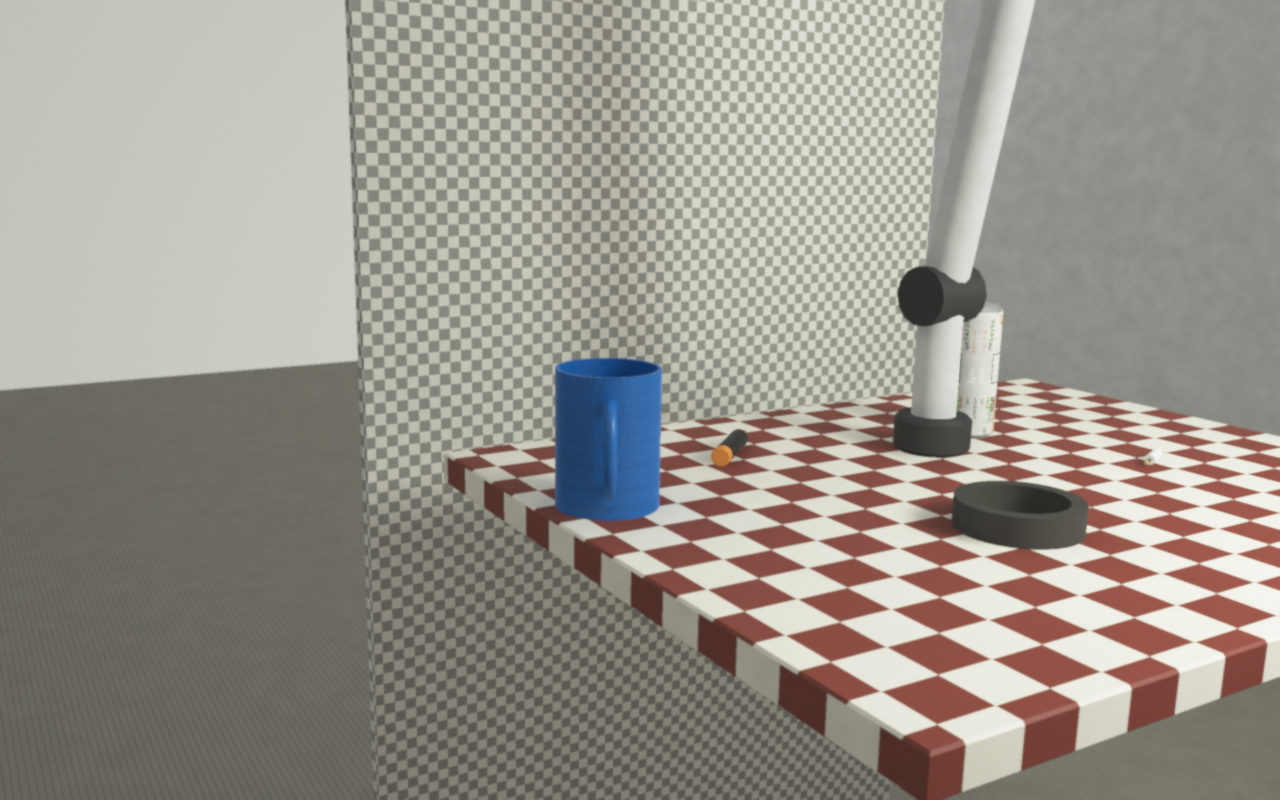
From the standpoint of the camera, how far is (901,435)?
3.754ft

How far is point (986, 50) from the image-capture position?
40.71 inches

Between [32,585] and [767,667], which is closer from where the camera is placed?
[767,667]

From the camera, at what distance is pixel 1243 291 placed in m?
4.213

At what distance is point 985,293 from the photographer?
1125 millimetres

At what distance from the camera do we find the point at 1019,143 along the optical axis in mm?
4843

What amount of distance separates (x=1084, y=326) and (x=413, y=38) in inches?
158.00

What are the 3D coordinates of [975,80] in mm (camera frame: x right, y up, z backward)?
(295, 281, -1046)

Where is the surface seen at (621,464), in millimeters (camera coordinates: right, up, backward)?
(-14, -50, -923)

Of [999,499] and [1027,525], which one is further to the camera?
[999,499]

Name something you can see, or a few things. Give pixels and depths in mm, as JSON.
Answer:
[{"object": "mug", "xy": [607, 438], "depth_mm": 881}]

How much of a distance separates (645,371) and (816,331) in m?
0.657

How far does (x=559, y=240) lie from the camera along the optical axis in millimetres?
1365

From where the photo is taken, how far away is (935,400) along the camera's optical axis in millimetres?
1132

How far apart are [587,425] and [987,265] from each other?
4424 mm

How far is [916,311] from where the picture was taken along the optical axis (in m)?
1.119

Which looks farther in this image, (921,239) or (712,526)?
(921,239)

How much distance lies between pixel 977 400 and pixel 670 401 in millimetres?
421
